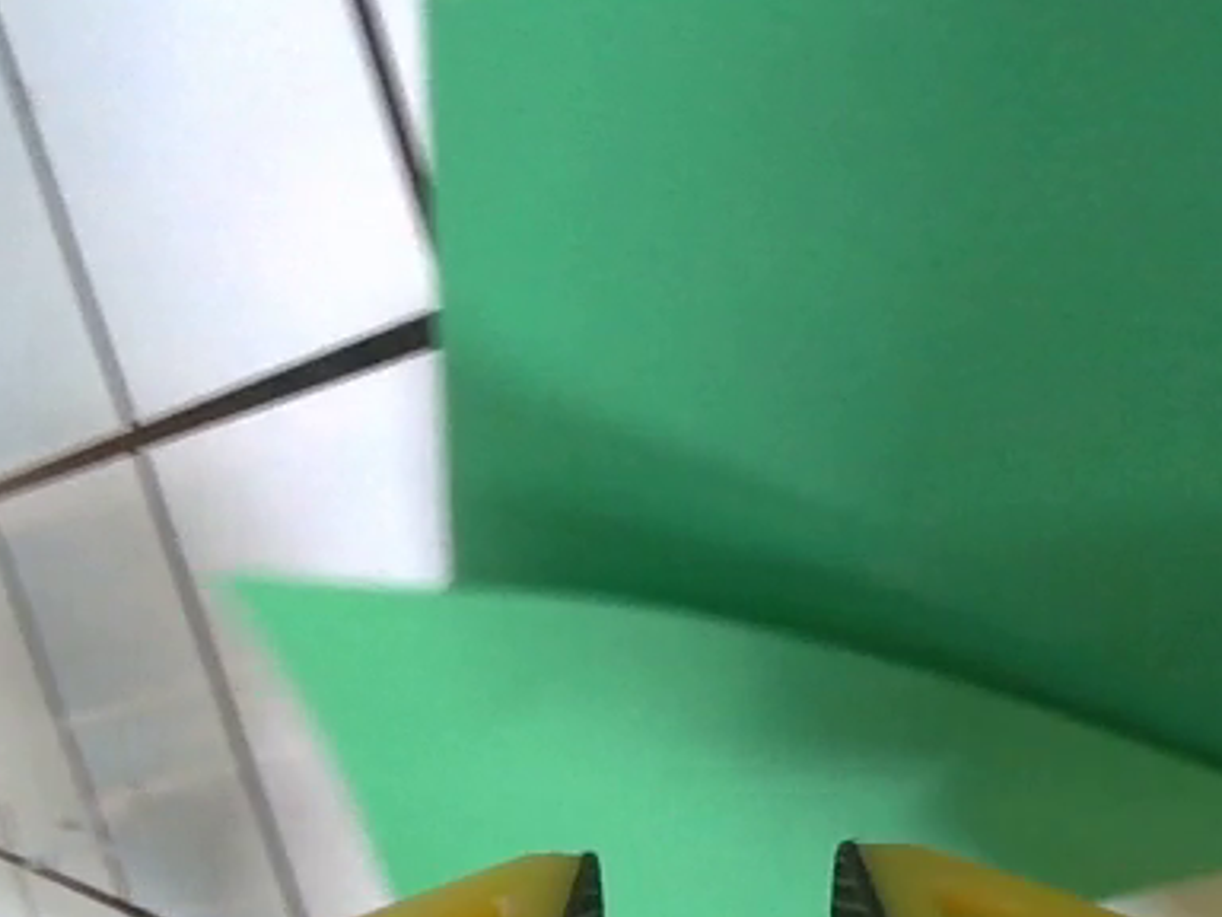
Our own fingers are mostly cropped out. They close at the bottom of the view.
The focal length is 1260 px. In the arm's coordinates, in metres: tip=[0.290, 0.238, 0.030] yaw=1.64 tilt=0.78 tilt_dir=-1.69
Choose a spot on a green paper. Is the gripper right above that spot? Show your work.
Green paper: at (704, 753)
Going straight down, the gripper lands at: (891, 792)
Gap right in the image ≈ -0.021 m
Gap up in the image ≈ -0.006 m (as if seen from straight overhead; perspective puts the point's pixel above the landing spot)
Image right, in the arm's axes = (cos(yaw), sin(yaw)) = (cos(1.64), sin(1.64)) = (-0.069, 0.998)
Image up, in the arm's axes = (-sin(yaw), cos(yaw)) = (-0.998, -0.069)
Move = gap right × image right + gap up × image up = -0.021 × (-0.069, 0.998) + (-0.006) × (-0.998, -0.069) = (0.007, -0.021) m
Goal = tip + move = (0.290, 0.238) + (0.007, -0.021) = (0.297, 0.217) m
Length of the move = √(0.007² + (-0.021)²) = 0.022 m
Lined up (within 0.02 m)? 0.022 ≥ 0.02, so no
